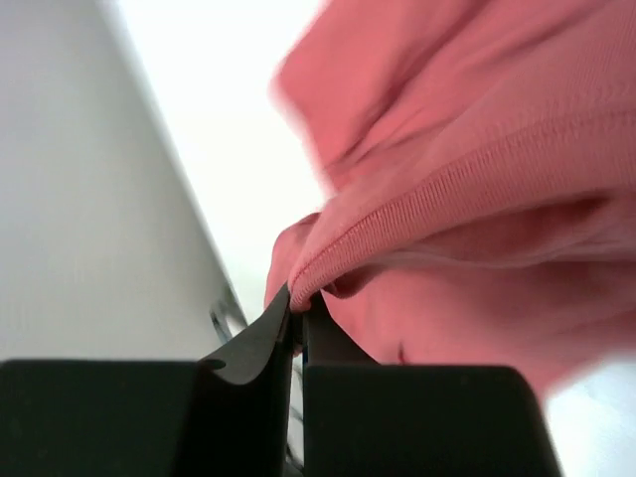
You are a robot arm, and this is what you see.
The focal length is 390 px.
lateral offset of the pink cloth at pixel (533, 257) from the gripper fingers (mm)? 95 mm to the right.
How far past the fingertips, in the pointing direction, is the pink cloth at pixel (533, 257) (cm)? Roughly 1.5 cm.
